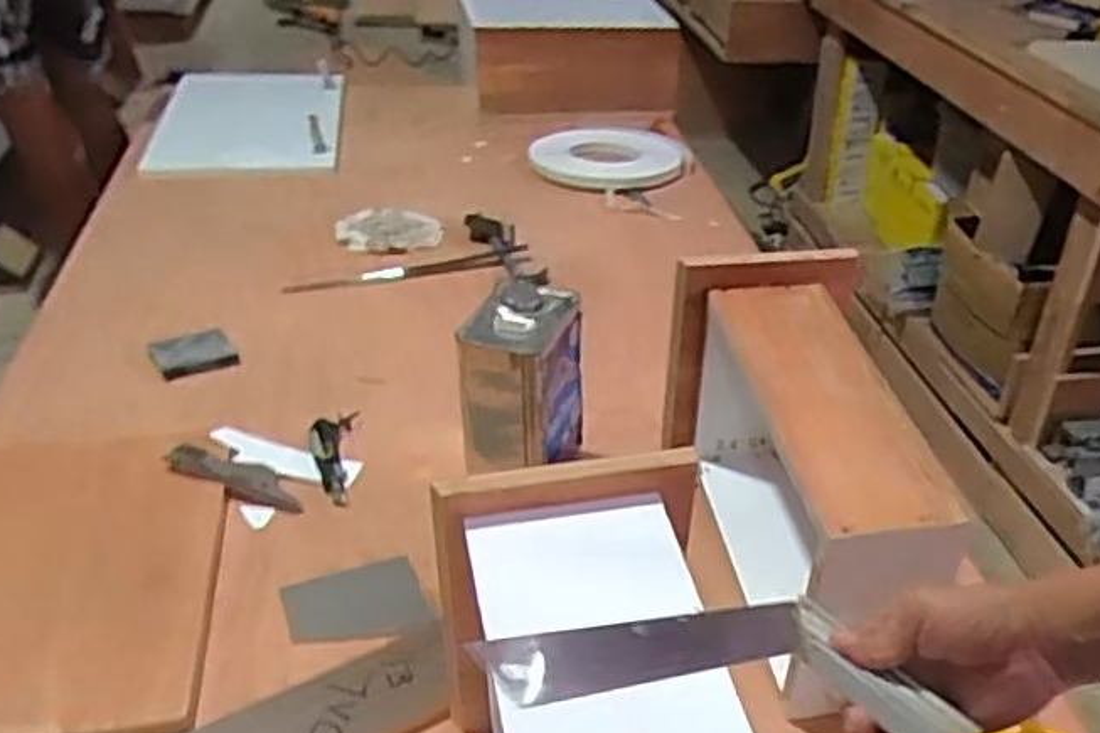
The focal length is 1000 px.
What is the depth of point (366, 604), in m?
1.125
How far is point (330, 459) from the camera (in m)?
1.308
